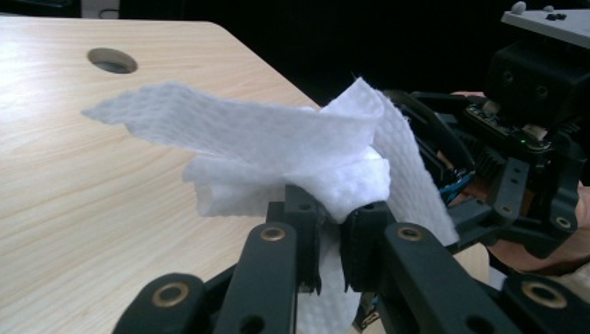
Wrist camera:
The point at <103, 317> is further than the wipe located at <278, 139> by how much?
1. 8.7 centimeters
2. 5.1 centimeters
1

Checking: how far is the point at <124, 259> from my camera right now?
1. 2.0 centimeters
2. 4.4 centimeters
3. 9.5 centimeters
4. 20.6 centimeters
4

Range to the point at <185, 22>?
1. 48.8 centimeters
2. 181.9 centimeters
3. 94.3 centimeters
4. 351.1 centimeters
1

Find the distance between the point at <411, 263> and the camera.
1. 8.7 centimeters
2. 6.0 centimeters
2

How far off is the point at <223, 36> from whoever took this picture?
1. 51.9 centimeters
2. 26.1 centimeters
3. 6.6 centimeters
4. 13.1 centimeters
1

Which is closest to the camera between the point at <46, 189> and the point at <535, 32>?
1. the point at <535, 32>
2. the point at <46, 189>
1

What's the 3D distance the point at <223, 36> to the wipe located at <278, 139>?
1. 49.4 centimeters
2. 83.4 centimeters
1

